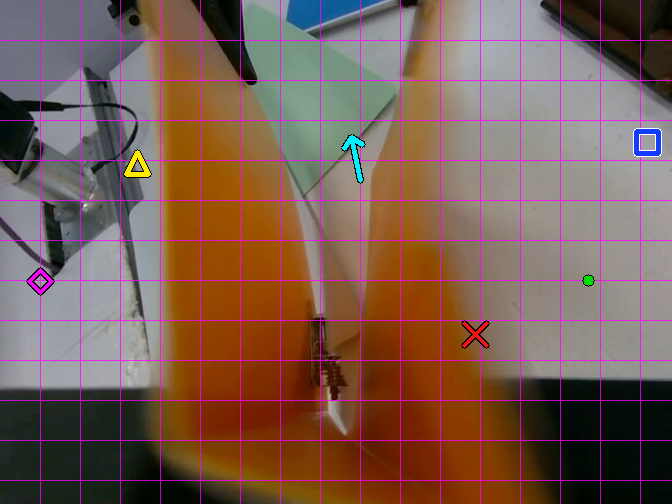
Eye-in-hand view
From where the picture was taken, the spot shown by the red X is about 11.9 inches away.
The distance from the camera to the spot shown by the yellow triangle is 22.0 inches.
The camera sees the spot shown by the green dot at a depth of 11.2 inches.
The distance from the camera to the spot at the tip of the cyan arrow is 16.5 inches.
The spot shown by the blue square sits 12.0 inches from the camera.
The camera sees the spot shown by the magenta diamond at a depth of 21.3 inches.
